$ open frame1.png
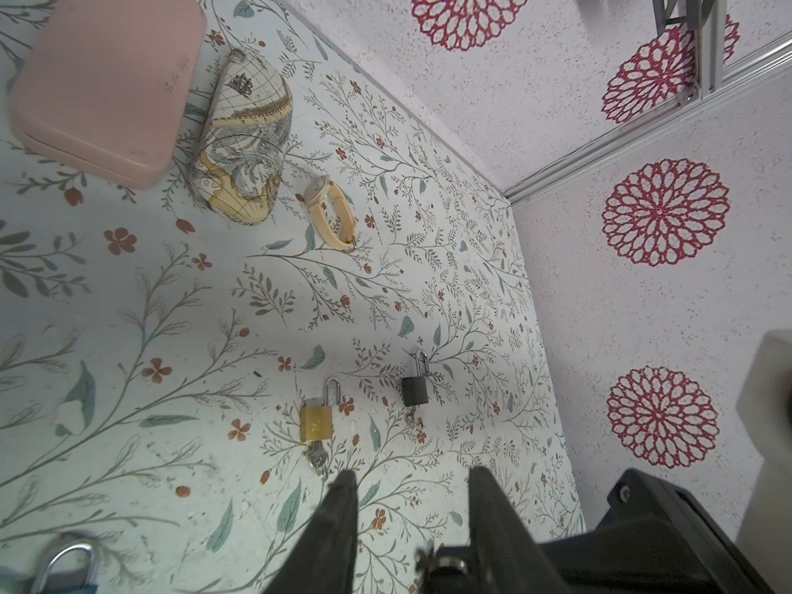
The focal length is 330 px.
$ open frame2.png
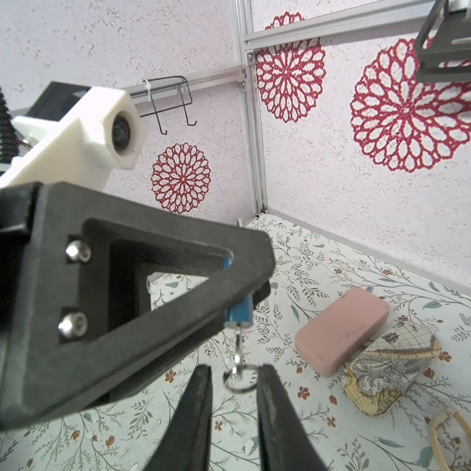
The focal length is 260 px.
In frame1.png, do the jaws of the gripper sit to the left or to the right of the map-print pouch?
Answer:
right
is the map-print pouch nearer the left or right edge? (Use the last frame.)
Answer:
right
